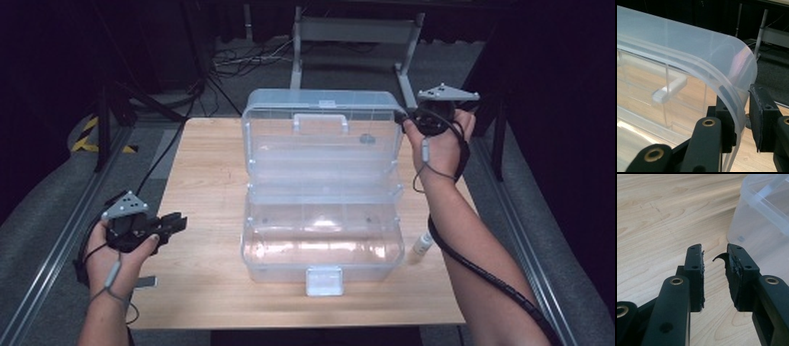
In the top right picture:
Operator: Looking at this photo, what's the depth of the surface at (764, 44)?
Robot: Roughly 1.96 m.
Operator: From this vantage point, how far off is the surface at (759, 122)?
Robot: The surface at (759, 122) sits about 0.07 m away.
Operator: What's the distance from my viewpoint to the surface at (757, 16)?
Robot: 1.80 m.
